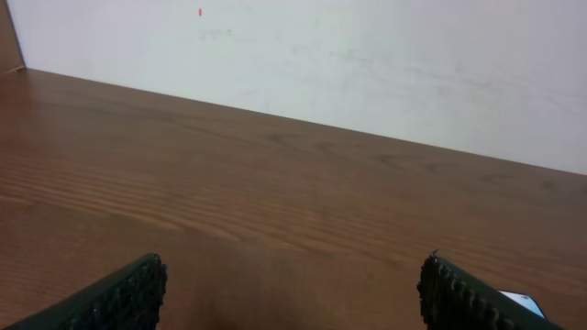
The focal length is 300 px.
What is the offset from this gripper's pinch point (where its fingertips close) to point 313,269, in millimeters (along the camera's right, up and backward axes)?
(19, -74, -212)

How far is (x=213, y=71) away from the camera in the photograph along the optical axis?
0.591 meters

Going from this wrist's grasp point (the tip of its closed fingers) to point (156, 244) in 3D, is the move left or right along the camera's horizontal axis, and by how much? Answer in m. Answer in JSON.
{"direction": "left", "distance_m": 0.140}

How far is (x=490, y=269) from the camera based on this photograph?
350mm

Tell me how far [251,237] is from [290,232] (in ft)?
0.151

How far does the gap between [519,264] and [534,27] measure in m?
0.411

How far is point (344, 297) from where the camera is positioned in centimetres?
28.5

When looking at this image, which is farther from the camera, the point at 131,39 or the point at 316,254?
the point at 131,39

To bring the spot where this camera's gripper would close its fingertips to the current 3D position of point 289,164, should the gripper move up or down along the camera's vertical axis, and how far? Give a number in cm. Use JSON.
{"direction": "up", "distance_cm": 3.5}

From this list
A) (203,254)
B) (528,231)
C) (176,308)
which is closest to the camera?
(176,308)

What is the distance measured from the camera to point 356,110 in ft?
2.012

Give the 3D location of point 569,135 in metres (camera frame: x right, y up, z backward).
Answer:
(0.567, 0.062, -0.611)

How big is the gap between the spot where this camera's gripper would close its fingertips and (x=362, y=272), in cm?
24.4

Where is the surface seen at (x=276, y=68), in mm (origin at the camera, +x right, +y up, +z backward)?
(-37, 189, -579)

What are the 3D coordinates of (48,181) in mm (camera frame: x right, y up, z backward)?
(-293, -19, -349)

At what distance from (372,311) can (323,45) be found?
1.480ft

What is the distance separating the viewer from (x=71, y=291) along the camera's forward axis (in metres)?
0.245

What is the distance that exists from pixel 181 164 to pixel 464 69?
527 mm

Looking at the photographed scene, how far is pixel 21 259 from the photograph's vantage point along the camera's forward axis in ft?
0.855

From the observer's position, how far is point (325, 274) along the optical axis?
0.305 meters

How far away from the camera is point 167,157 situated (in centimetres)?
43.2

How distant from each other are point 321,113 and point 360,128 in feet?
0.299

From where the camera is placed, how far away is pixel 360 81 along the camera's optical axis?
1.903 feet

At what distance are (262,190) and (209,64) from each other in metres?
0.318

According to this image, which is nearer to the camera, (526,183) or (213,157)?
(213,157)

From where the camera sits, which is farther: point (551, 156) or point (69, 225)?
point (551, 156)

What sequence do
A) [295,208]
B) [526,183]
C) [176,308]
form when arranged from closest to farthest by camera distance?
[176,308] < [295,208] < [526,183]
